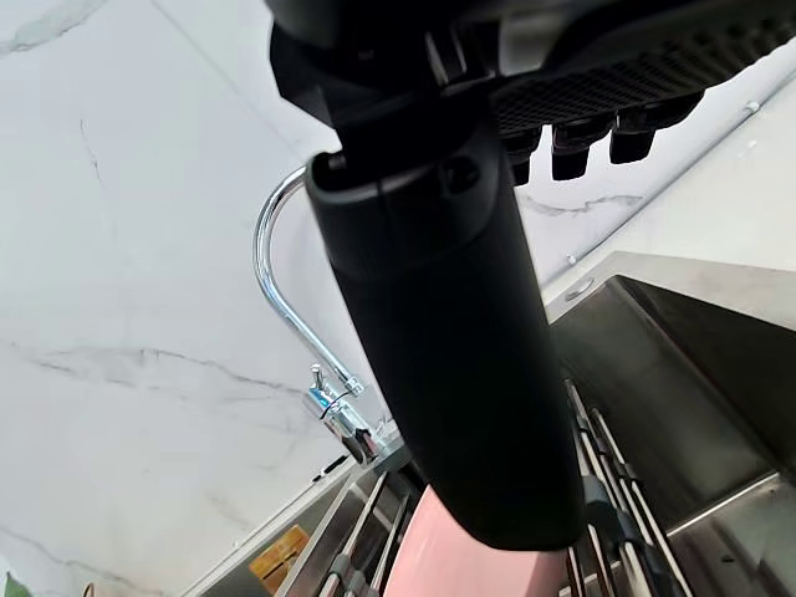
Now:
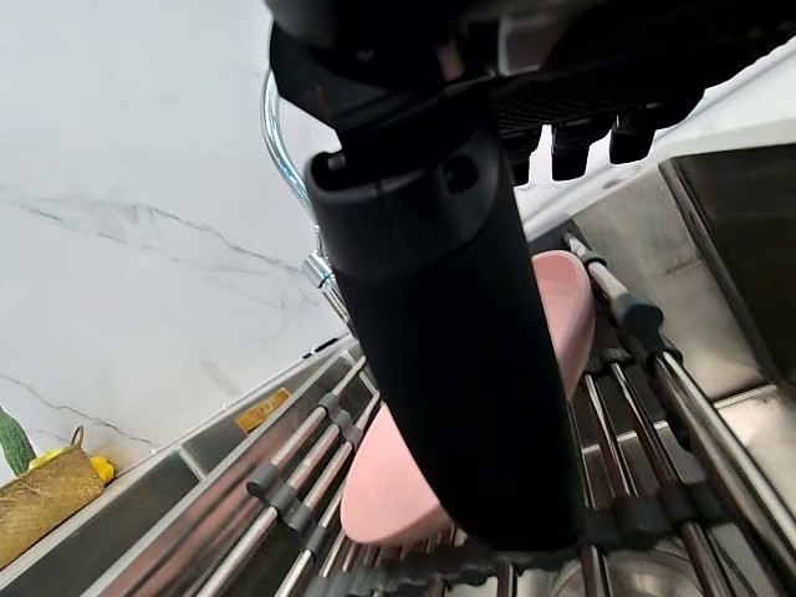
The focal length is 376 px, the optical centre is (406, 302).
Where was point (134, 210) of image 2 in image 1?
[142, 354]
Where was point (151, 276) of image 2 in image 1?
[157, 416]
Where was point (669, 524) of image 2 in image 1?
out of view
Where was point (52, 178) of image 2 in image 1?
[62, 334]
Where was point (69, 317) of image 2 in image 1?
[77, 467]
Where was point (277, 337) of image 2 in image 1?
[285, 462]
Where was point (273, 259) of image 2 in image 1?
[275, 383]
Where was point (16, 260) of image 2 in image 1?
[27, 415]
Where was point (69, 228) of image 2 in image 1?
[78, 379]
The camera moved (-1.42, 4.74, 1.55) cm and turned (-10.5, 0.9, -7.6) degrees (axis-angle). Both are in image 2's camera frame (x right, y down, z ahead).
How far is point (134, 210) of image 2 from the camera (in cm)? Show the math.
Match in image 1: (142, 354)
Lens distortion: small
Without the rotation = (142, 354) rotated by (10.5, -0.9, 7.6) degrees = (133, 249)
Shift in y = 249 - 210 = 39 px
Pixels from centre = 249 - 302 = -53 px
Depth = (focal length × move down - pixels from centre × move ahead) / shift = (376 × 4.74 - (-53) × 1.55) / 39 = (1782.24 - (-82.15)) / 39 = 1864.39 / 39 = 47.8 cm
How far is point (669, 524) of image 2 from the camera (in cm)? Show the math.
Match in image 1: out of view, so can't triangulate
Depth by eye ≈ 12.5 cm
